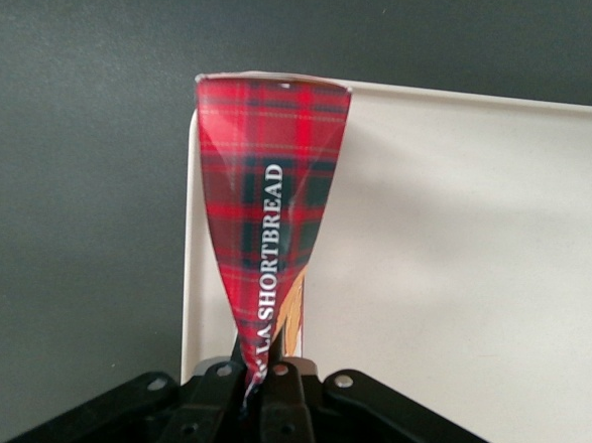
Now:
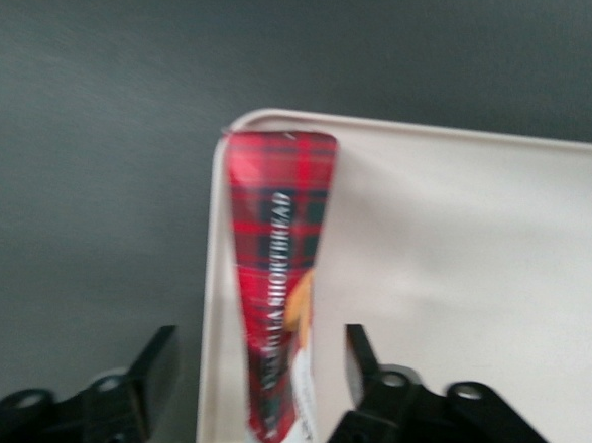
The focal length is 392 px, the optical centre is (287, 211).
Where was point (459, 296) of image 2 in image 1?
[464, 278]
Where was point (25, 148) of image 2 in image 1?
out of view
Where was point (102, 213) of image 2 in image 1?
[67, 194]
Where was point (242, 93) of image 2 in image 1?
[221, 54]
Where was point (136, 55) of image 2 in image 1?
[98, 12]
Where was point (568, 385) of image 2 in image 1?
[580, 371]
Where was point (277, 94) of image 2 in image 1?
[261, 55]
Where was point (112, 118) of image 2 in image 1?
[73, 85]
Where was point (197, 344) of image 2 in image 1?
[178, 337]
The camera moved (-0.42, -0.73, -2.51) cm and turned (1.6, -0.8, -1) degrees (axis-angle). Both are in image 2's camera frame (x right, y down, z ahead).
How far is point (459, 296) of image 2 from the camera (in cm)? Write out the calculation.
Match in image 1: (464, 278)
Lens distortion: small
With the camera's turn undone = (464, 278) rotated by (-1.6, 0.8, 1) degrees = (470, 293)
Parallax in x = 470 - 459 = 11 px
Pixels from centre = 470 - 287 = 183 px
Depth = (focal length * move right - pixels from centre * move ahead) / parallax = (392 * (-0.42) - 183 * (-2.51)) / 11 = (-164.64 - (-459.33)) / 11 = 294.69 / 11 = 26.8 cm
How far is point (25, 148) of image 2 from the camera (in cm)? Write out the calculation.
Match in image 1: out of view, so can't triangulate
Depth: about 23.8 cm
